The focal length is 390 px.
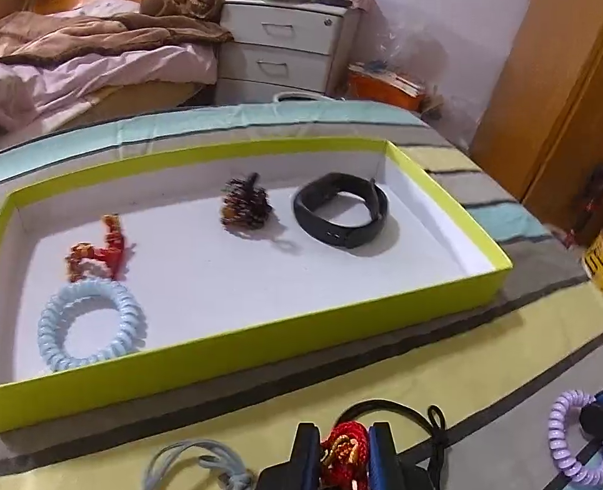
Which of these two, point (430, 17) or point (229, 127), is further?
point (430, 17)

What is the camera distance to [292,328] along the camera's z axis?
14.8 cm

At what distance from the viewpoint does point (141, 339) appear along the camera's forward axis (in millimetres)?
162

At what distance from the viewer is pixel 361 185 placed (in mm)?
266

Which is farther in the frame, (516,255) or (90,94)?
(90,94)

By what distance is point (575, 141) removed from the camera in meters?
0.74

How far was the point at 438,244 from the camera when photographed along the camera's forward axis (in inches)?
9.87

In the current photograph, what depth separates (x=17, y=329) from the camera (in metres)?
0.16

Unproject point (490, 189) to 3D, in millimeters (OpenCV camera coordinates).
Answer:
(178, -62, 338)

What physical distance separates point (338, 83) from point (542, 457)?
55.17 inches

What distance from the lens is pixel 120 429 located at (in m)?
0.13

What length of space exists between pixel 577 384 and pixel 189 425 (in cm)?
21.7

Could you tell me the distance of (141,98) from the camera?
0.94 metres

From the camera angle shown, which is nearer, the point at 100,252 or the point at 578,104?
the point at 100,252

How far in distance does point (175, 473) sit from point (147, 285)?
98 mm

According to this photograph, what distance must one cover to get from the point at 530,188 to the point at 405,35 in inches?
36.16

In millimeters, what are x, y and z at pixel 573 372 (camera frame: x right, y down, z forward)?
(166, 70, 182)

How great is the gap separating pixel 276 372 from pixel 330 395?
2.6 centimetres

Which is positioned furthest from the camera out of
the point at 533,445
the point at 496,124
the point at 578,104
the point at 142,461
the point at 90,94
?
the point at 496,124

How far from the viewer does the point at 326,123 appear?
384 millimetres

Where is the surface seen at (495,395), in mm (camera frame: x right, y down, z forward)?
(98, 73, 165)

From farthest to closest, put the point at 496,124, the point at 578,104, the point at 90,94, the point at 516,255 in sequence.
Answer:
the point at 496,124
the point at 90,94
the point at 578,104
the point at 516,255

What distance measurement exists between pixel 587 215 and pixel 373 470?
1.02m
